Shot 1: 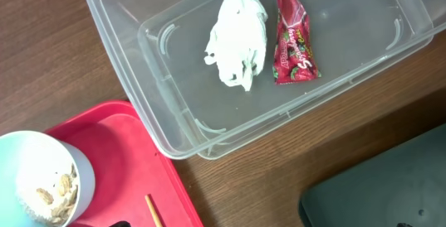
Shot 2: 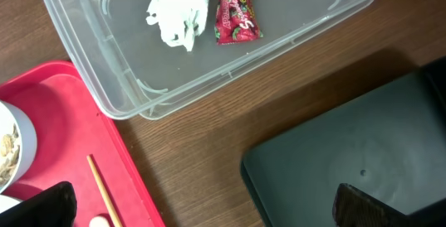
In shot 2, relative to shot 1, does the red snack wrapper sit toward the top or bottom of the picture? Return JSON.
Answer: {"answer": "top"}
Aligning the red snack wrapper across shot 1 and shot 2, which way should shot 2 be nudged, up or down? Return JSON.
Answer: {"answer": "down"}
